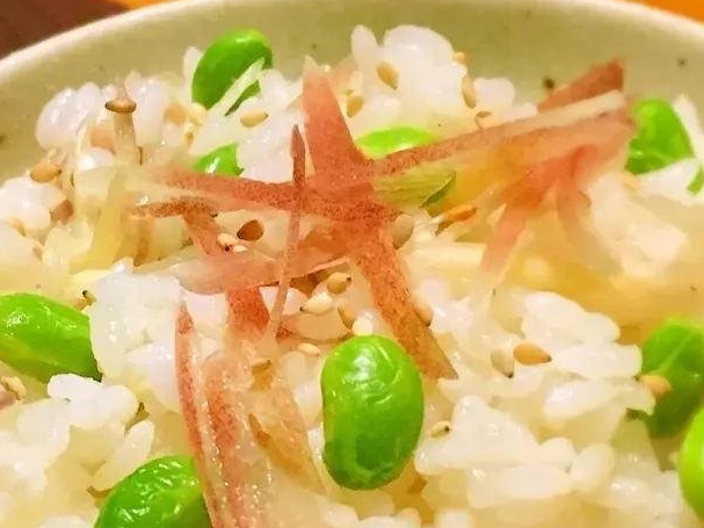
Distance of the green edamame bean at (x=370, y=411) from the lens? (in inches)

about 7.7 inches

How much jaw opening does the green edamame bean at (x=370, y=411) require? (in inches)

about 0.4 inches

Guess the length of the green edamame bean at (x=370, y=411). (in inches)

about 0.6 inches

